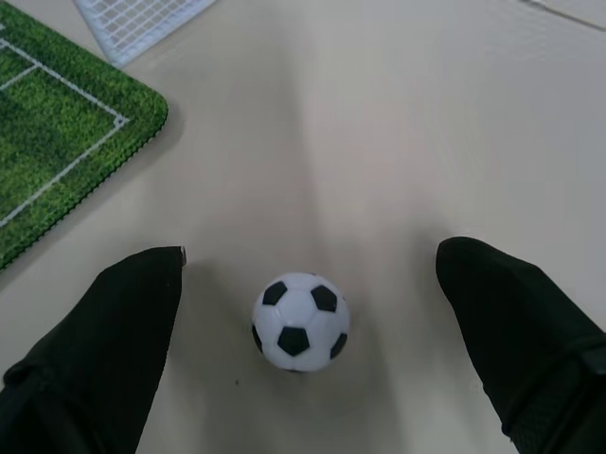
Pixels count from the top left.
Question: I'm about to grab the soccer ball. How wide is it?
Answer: 23 mm wide.

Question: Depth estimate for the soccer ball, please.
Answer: It's 82 mm away.

